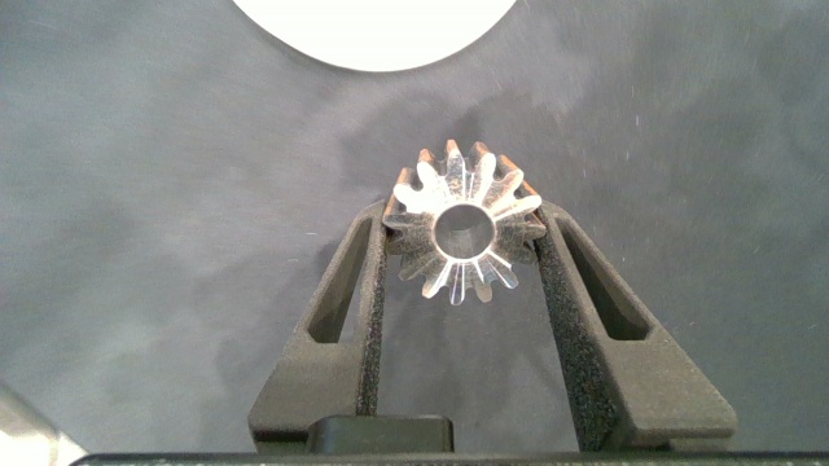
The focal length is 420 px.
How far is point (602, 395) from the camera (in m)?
0.073
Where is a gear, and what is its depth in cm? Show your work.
Location: (447, 256)
Edge pixels: (393, 195), (534, 252)
Span in pixels = √((534 − 393)² + (252 − 195)²) = 152 px
Physical span ≈ 3.9 cm
Distance from the camera = focal length × physical span ÷ span in pixels = 420 × 3.9 ÷ 152 = 10.8 cm
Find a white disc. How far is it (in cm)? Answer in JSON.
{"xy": [360, 34], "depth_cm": 16.5}
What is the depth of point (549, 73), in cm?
17.1
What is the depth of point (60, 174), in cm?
18.8
